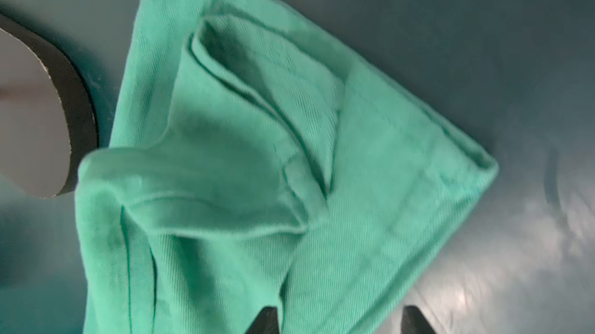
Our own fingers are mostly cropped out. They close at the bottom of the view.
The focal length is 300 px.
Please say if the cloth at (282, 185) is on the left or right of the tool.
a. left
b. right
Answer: a
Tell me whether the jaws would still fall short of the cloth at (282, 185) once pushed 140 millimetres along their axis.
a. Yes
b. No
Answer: b
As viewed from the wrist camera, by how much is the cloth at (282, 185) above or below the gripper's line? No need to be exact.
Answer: up by 5 millimetres
